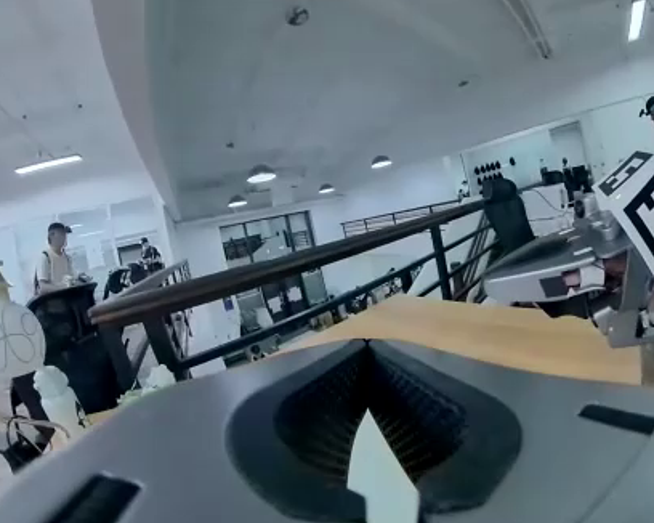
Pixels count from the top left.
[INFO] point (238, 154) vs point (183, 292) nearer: point (183, 292)
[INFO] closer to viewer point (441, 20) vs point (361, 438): point (361, 438)
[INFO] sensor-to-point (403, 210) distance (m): 6.20
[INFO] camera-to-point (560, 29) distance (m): 1.65
